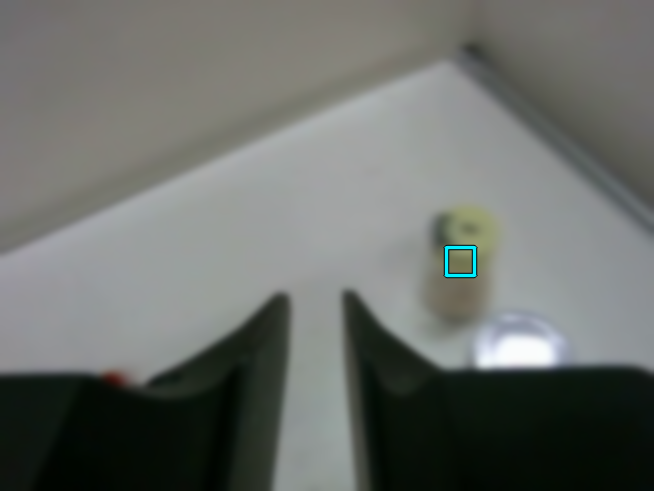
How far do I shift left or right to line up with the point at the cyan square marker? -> Right: 10.5 centimeters.
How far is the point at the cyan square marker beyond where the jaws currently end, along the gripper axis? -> 10.6 centimeters.
